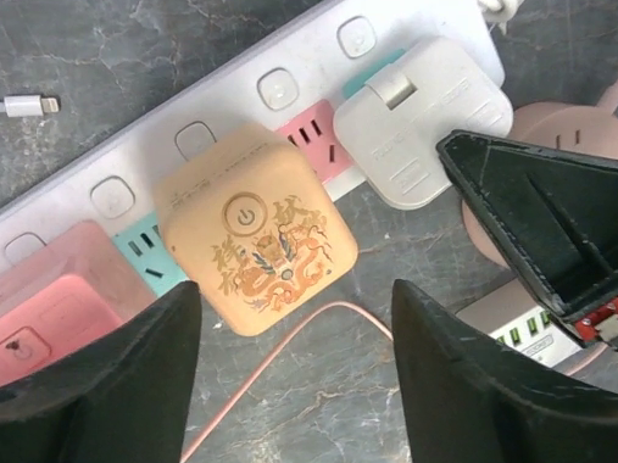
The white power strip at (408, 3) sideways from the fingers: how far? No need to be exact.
5 cm right.
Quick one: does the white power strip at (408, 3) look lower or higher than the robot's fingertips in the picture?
Higher.
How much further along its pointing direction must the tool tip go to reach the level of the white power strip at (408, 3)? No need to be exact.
~14 cm.
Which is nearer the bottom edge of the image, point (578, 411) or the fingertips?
Point (578, 411).
